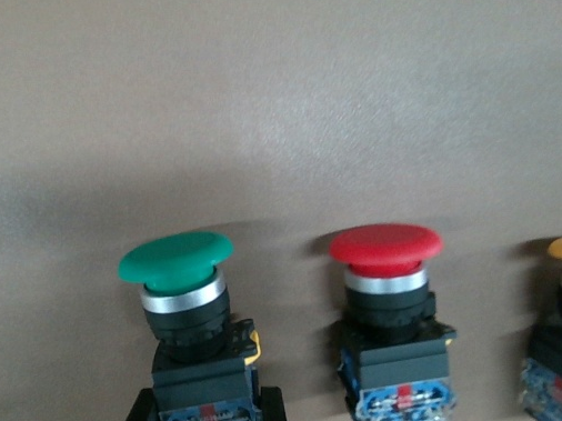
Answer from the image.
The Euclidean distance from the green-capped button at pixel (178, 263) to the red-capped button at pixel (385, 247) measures 3 in.
